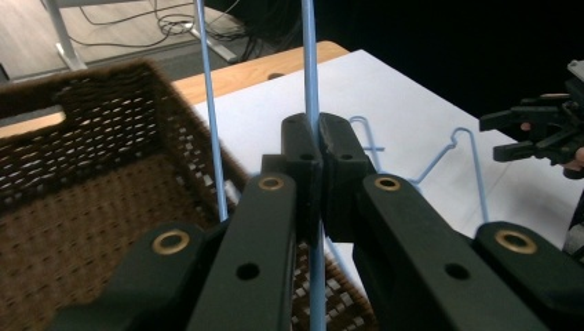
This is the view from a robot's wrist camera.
what depth is the brown wicker basket located at (83, 171) at
No need to be exact. Don't use digits.
Answer:
thirty-three centimetres
Is point (431, 196) at less than 20 centimetres from the camera? Yes or no?
Answer:
no
closer to camera: point (236, 232) or point (141, 120)?
Answer:
point (236, 232)
Tell me the distance between the camera and point (340, 21). No need to be exact. Don't use digits.
Answer:
one hundred forty-nine centimetres
In terms of depth, which comes first from the camera: point (32, 54) or point (58, 196)?
Answer:
point (58, 196)
